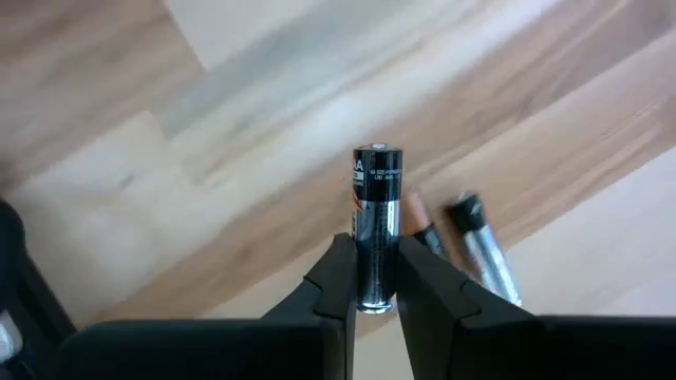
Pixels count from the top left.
how long the dark battery is?
A) 0.086 metres
B) 0.025 metres
C) 0.046 metres
-> C
Find the true width of the dark battery.
-> 0.013 metres
Where along the depth axis is the dark battery, counting from the camera?
A) 0.093 metres
B) 0.141 metres
-> A
